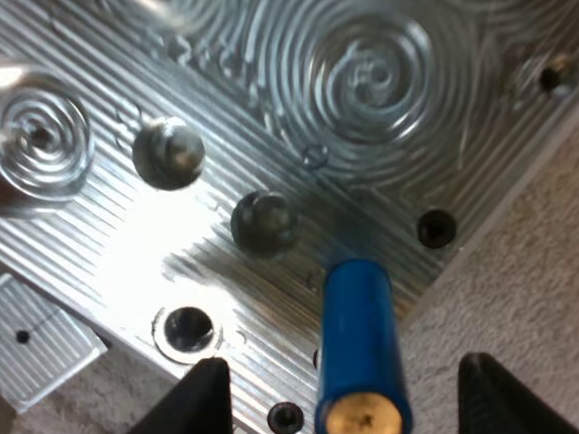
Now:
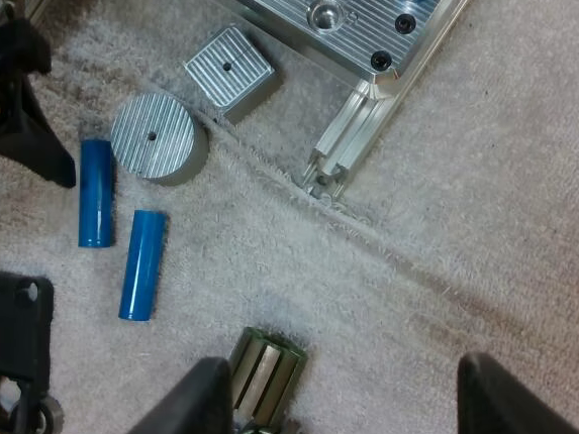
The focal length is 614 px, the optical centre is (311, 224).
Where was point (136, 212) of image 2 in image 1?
out of view
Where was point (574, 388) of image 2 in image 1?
out of view
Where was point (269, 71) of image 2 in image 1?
[95, 353]
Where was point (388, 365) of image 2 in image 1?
out of view
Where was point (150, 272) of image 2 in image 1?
out of view
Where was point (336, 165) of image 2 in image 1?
out of view
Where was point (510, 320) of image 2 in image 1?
out of view
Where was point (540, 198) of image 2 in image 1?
out of view
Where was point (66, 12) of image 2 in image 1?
out of view
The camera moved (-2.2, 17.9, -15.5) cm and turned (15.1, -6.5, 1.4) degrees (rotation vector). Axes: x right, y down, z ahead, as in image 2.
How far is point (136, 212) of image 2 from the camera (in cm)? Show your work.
In image 1: out of view, so can't triangulate
Depth by eye: about 35.6 cm
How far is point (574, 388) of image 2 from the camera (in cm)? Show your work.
In image 1: out of view, so can't triangulate
Depth by eye: about 33.6 cm
